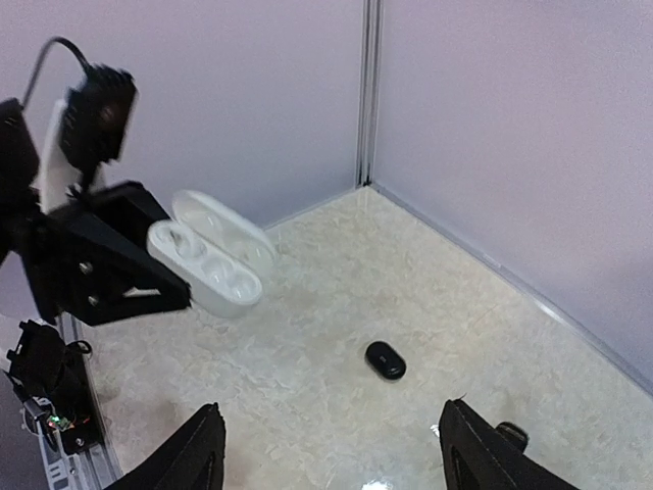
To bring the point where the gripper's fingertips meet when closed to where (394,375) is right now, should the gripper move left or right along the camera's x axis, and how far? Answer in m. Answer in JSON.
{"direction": "right", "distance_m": 0.091}

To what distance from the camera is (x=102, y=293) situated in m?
0.166

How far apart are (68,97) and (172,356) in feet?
1.454

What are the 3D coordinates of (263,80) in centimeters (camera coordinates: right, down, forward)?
(-11.8, -30.0, 58.6)

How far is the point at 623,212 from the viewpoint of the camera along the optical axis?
0.395 m

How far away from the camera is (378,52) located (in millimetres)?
667

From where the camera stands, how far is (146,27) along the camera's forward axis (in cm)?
40.5

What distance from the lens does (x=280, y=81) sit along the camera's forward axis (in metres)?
0.608

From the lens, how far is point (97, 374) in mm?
446

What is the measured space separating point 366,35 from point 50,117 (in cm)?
62.0

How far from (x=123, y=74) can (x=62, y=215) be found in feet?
0.275

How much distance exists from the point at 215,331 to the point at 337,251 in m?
0.273

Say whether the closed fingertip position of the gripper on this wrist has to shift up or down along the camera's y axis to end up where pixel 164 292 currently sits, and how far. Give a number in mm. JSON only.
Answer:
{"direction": "up", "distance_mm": 28}

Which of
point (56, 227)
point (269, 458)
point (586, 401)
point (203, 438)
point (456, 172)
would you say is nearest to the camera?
point (203, 438)

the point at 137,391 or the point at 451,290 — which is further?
the point at 451,290

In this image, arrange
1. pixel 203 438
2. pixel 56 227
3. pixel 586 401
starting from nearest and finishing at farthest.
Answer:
pixel 203 438 → pixel 56 227 → pixel 586 401

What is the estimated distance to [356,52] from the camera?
672 millimetres

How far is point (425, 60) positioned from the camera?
1.931ft

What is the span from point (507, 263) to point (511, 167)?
198mm

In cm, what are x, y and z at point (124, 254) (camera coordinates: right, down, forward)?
(-10.1, 0.6, 15.3)

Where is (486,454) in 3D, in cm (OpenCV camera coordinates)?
(3.5, 4.7, 6.3)

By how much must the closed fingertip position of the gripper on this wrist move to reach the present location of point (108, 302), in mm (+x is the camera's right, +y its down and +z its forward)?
(-125, -19, 74)

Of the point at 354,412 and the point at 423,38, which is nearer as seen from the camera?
the point at 354,412

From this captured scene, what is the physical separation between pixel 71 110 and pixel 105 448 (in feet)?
1.493

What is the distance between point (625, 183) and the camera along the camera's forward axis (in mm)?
377

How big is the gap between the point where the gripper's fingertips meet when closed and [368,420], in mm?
376

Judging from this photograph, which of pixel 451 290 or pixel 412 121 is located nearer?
pixel 451 290
